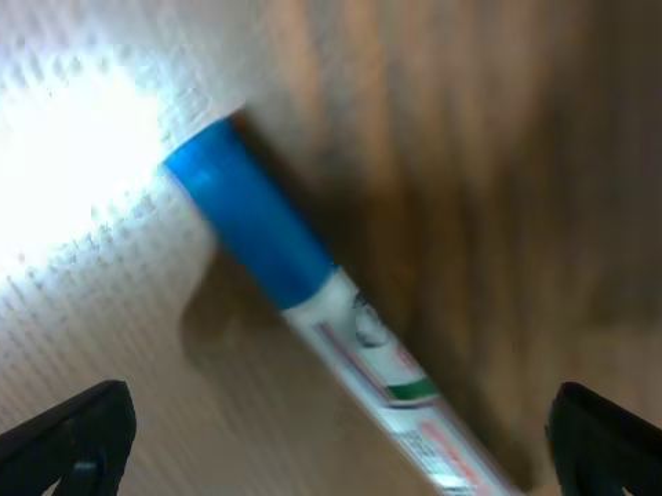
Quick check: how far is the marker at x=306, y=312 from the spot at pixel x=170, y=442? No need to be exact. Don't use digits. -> Sixty-nine millimetres.
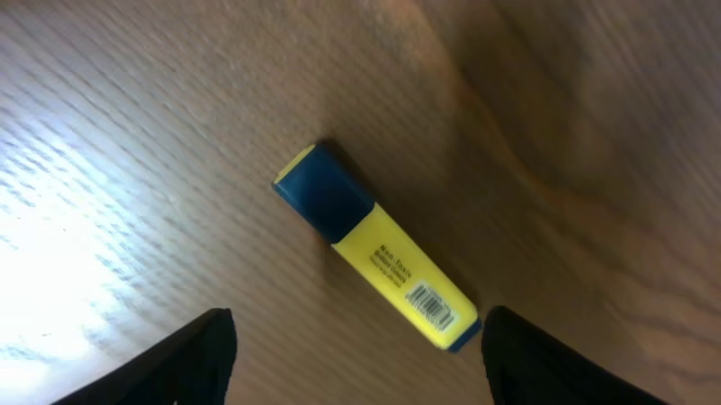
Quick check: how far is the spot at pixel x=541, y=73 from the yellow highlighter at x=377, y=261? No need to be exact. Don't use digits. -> One hundred fourteen millimetres.
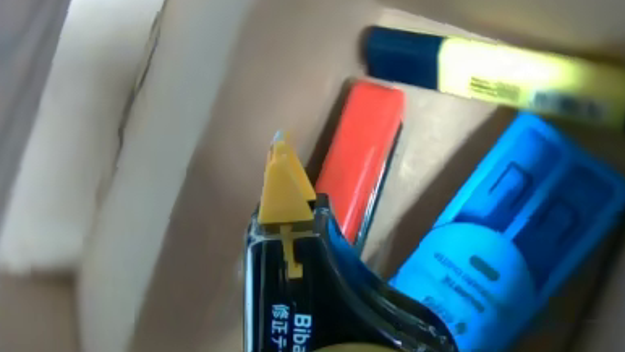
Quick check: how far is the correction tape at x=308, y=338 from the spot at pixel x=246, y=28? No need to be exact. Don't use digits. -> One hundred nine millimetres.
